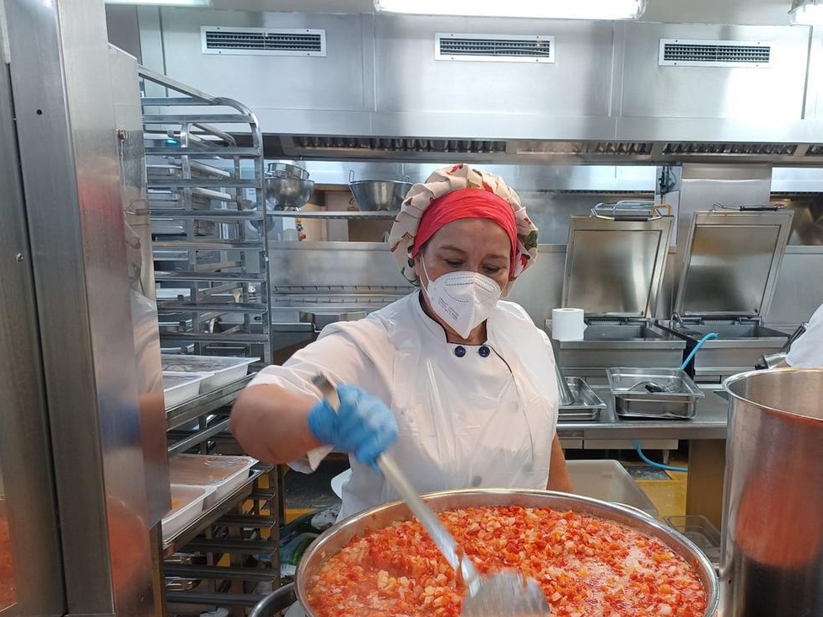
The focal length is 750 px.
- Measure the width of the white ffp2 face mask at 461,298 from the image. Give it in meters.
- 0.118m
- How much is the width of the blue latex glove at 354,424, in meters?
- 0.088m
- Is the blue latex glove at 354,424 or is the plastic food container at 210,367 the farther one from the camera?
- the plastic food container
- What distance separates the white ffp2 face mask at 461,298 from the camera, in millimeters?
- 1448mm
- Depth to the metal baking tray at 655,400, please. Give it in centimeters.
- 248.2cm
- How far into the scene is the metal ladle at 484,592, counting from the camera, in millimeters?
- 961mm
